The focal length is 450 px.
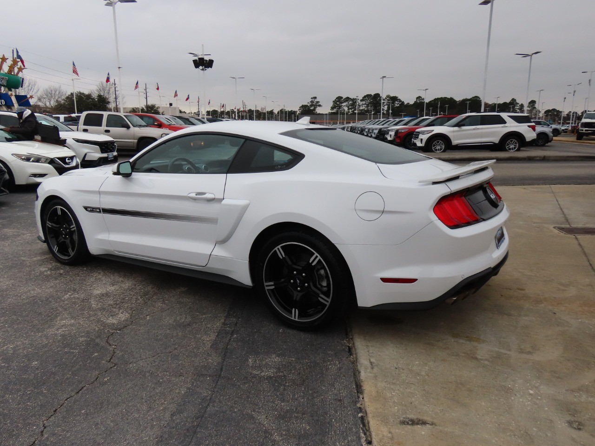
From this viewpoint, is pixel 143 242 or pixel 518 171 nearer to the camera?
pixel 143 242

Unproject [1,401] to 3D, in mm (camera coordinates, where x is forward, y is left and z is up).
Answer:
(2469, 1630, -985)

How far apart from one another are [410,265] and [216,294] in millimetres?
1925

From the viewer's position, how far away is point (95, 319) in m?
3.49

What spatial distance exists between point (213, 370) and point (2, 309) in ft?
6.94

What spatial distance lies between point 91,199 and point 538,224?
5.63 meters

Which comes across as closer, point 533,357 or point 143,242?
point 533,357

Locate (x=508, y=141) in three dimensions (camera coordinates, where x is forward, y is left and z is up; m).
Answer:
(18.77, -8.83, 3.42)

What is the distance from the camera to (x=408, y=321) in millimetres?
3393

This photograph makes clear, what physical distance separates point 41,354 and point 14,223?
4.60m

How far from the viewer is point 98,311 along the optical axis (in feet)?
11.9

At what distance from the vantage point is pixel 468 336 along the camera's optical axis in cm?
314

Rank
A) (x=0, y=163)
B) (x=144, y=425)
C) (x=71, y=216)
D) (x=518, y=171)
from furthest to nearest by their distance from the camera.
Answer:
1. (x=518, y=171)
2. (x=0, y=163)
3. (x=71, y=216)
4. (x=144, y=425)

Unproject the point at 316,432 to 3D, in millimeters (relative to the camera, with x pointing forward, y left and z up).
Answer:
(2205, -93, -1031)

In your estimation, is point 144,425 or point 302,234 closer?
point 144,425

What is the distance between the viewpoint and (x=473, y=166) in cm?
324

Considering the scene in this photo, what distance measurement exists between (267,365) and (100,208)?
239 cm

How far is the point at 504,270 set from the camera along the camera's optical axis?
441cm

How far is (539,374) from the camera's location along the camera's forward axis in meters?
2.66

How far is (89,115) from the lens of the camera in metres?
17.8

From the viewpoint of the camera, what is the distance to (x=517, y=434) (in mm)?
2150

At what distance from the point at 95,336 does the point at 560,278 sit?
4.01 m

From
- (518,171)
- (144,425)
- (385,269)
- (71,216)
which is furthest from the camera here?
(518,171)
